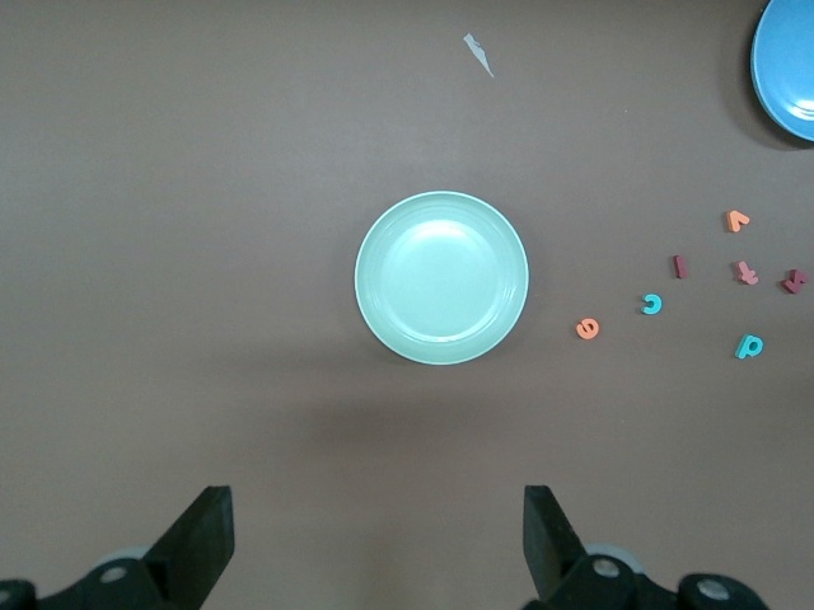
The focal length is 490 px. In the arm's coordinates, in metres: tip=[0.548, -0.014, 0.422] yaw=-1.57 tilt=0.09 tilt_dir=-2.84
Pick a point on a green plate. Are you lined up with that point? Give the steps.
Green plate: at (441, 267)
Where the gripper would land: (392, 302)
Offset right in the picture ≈ 0.058 m
Offset up in the picture ≈ 0.040 m
Picture right, in the arm's axes = (cos(yaw), sin(yaw)) = (cos(-1.57), sin(-1.57)) = (0.001, -1.000)
Picture up, in the arm's axes = (-sin(yaw), cos(yaw)) = (1.000, 0.001)
Move = offset right * picture right + offset up * picture up = 0.058 * (0.001, -1.000) + 0.040 * (1.000, 0.001) = (0.040, -0.058) m
New position = tip + move = (0.548, -0.014) + (0.040, -0.058) = (0.588, -0.072) m
Distance to move = sqrt(0.040^2 + (-0.058)^2) = 0.070 m
Lined up (within 0.02 m)? 0.070 >= 0.02, so no
